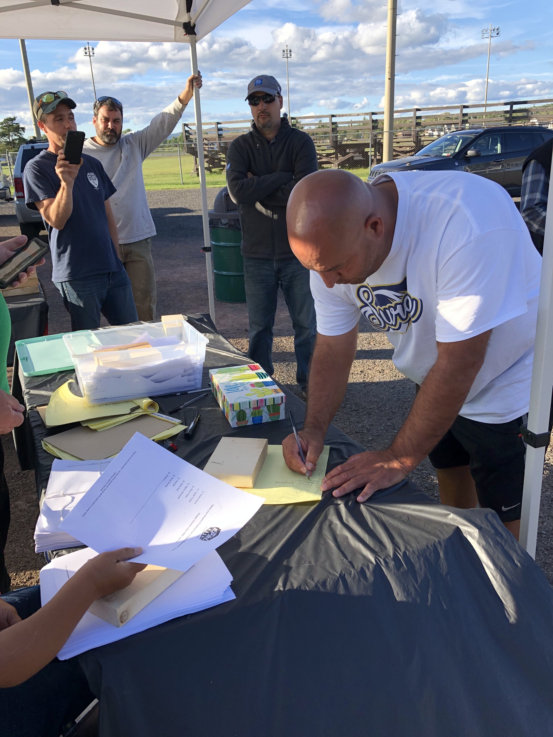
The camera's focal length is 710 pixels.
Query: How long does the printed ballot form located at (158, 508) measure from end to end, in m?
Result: Measured end to end, the printed ballot form located at (158, 508) is approximately 0.298 metres.
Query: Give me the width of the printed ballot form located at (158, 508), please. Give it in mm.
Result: The real-world width of the printed ballot form located at (158, 508) is close to 194 millimetres.
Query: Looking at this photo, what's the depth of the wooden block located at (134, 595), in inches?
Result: Seen from the camera, the wooden block located at (134, 595) lies at a depth of 42.8 inches.
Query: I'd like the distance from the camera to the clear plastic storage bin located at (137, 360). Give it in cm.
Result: The range from the camera to the clear plastic storage bin located at (137, 360) is 160.1 centimetres.
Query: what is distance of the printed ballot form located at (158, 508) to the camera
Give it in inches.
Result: The camera is separated from the printed ballot form located at (158, 508) by 46.9 inches.
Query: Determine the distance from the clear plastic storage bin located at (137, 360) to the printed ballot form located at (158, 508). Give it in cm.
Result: Going straight from the clear plastic storage bin located at (137, 360) to the printed ballot form located at (158, 508) covers 49.3 centimetres.
